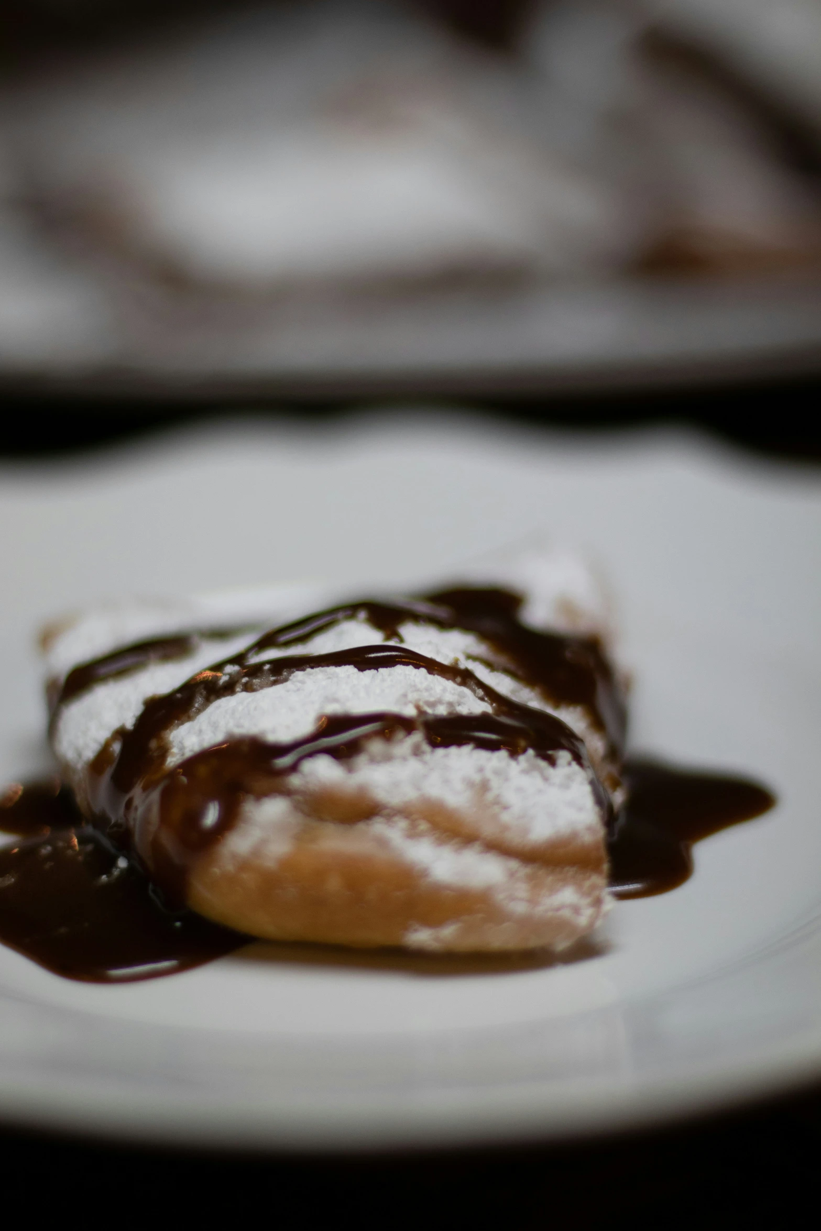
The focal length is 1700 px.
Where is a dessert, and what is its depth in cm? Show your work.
Location: (358, 765)
Edge pixels: (53, 745), (619, 779)
Size in pixels = √((619 - 53)² + (779 - 745)²) = 567 px
Real size ≈ 8.0 cm
Distance = focal length · real size / size in pixels = 1700 · 8.0 / 567 = 24.0 cm
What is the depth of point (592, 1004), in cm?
22.5
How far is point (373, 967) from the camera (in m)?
0.23
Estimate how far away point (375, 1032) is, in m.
0.22
